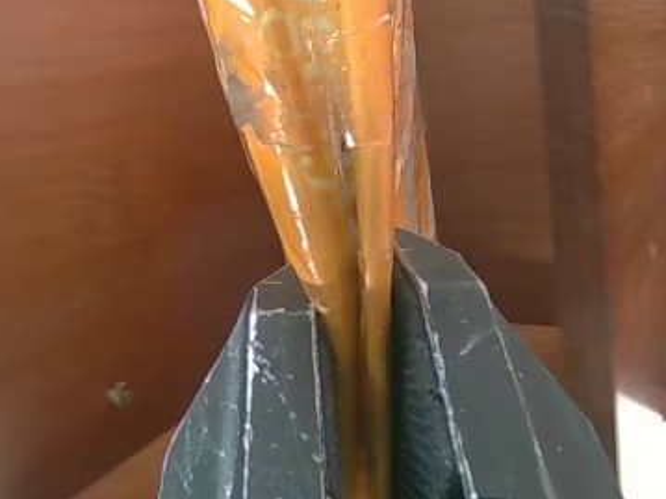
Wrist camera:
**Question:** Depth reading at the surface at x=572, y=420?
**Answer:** Approximately 6.8 centimetres.

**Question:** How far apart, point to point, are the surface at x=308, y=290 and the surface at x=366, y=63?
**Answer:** Approximately 2.4 centimetres.

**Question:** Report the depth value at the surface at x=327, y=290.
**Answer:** Approximately 7.6 centimetres.

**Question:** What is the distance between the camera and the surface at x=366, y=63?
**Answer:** Approximately 7.1 centimetres.

